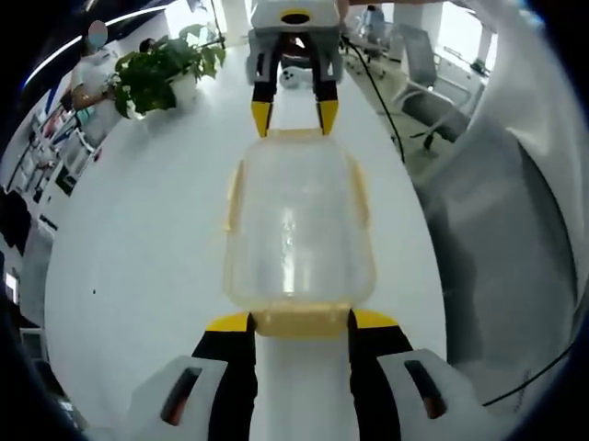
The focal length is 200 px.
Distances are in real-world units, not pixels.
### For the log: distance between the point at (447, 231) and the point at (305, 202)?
21.0 cm.

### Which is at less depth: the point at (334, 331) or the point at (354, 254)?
The point at (334, 331).

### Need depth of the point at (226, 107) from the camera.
41.6 cm.

